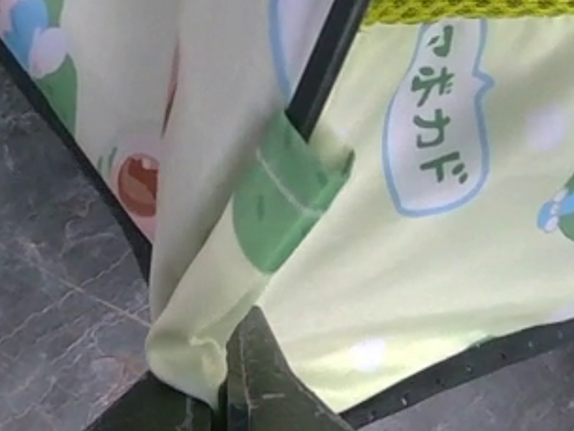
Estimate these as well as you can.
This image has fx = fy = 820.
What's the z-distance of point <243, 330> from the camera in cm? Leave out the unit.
12.4
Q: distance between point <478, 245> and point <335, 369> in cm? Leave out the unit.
4.5
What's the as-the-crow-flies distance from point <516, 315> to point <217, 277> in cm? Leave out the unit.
11.5
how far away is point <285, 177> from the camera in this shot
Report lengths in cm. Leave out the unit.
9.1
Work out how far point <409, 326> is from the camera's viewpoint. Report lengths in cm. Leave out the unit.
17.9
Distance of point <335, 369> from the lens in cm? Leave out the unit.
17.0
